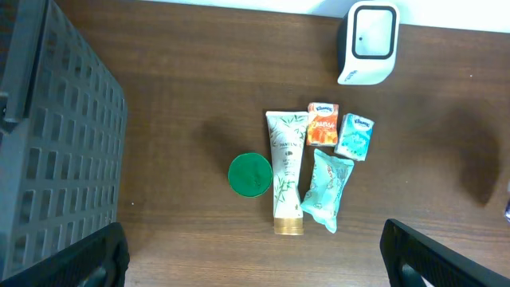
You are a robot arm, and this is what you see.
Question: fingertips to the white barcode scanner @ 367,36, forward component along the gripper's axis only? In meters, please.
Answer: 0.401 meters

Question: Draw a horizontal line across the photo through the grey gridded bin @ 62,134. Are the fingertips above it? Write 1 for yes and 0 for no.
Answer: 0

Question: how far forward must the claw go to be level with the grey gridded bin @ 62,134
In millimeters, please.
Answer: 172 millimeters

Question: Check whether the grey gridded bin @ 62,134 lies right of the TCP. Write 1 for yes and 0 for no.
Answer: 0

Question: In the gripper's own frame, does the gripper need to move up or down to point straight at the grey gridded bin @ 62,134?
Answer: down

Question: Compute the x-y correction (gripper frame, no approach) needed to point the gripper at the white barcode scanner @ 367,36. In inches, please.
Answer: 7.4 inches right; 1.8 inches up

